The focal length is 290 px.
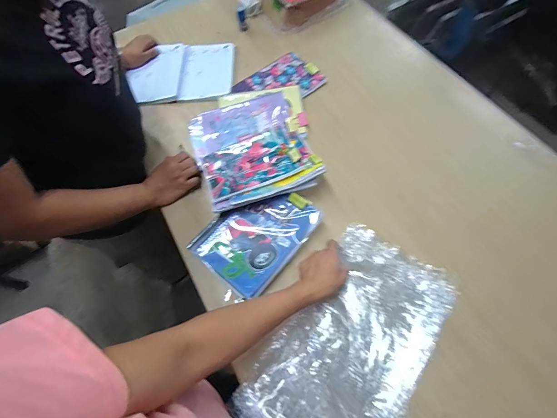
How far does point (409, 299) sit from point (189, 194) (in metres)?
0.51

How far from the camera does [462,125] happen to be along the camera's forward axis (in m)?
0.77

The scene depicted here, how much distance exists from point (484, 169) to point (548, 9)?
5.826 feet

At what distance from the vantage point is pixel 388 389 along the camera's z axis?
0.47 m

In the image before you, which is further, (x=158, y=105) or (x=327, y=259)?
(x=158, y=105)

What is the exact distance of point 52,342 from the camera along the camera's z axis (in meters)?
0.22

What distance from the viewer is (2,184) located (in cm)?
37.7

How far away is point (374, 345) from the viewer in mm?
505

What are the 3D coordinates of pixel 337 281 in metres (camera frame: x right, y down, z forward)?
(0.100, 0.123, 0.488)

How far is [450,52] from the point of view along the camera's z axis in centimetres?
104.4

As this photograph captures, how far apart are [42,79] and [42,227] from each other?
21.9 cm

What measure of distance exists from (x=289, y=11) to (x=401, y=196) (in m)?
0.67

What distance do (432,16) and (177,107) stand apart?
1.88m

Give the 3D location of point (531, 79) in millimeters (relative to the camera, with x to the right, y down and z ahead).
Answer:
(1644, -839, 1862)

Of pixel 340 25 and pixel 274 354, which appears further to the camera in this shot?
pixel 340 25

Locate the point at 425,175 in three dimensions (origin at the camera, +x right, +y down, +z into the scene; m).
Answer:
(0.410, -0.094, 0.799)

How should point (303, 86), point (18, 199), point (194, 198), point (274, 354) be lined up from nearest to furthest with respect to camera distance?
point (18, 199), point (274, 354), point (194, 198), point (303, 86)

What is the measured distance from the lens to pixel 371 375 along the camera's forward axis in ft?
1.59

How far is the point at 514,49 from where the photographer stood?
1866 mm

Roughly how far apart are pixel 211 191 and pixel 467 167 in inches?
26.29

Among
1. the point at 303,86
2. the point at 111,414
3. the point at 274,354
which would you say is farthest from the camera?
the point at 303,86

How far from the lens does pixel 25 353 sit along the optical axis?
200 millimetres

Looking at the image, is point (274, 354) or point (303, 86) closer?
point (274, 354)
